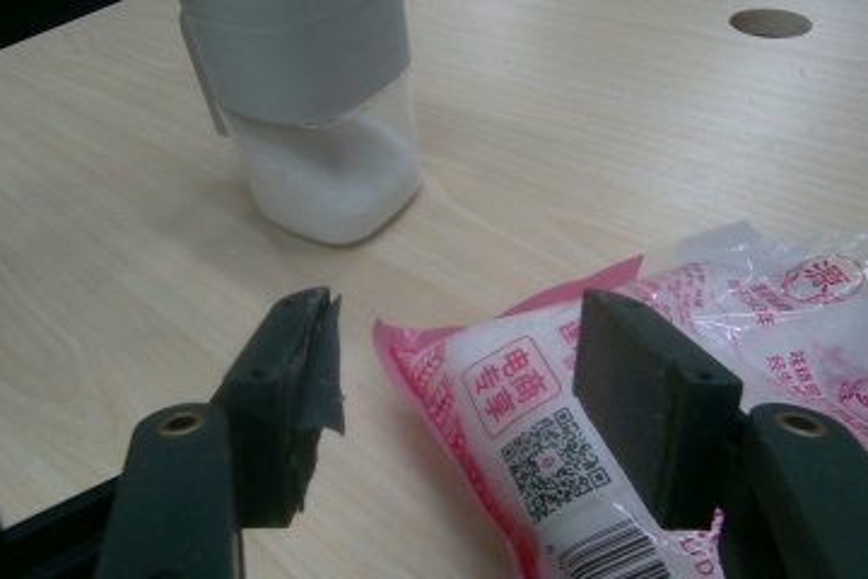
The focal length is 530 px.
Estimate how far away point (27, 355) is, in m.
0.225
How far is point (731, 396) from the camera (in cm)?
6.7
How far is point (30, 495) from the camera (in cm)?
18.1
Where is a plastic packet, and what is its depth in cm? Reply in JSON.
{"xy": [792, 310], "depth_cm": 15.2}
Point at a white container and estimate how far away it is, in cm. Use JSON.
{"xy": [300, 61], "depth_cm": 18.3}
